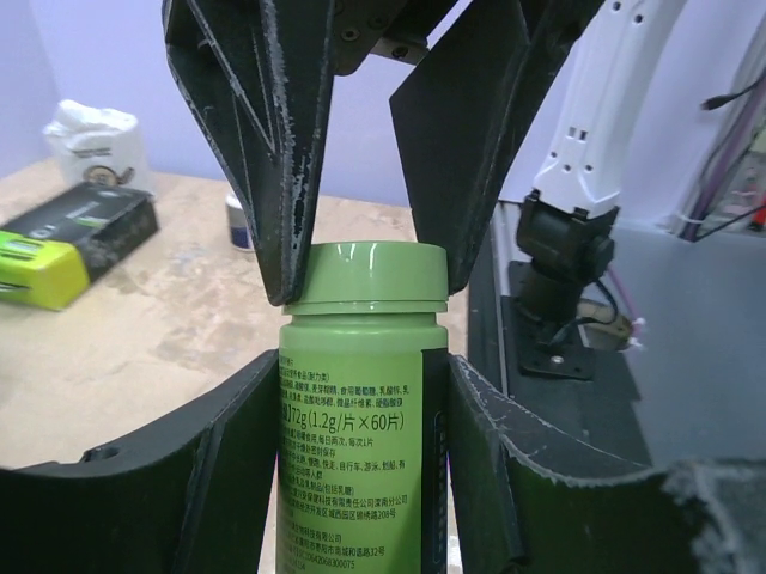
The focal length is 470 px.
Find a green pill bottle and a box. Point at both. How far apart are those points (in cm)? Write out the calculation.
Green pill bottle: at (363, 343), depth: about 11.3 cm
Box: at (60, 245), depth: about 47.2 cm
Offset in the image plane: about 33.6 cm
Depth offset = 47.2 - 11.3 = 35.9 cm
Distance = sqrt(offset in the image plane^2 + depth offset^2) = sqrt(33.6^2 + 35.9^2) = 49.2 cm
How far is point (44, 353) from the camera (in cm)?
42.2
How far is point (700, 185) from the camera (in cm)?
68.0
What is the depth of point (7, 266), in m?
0.44
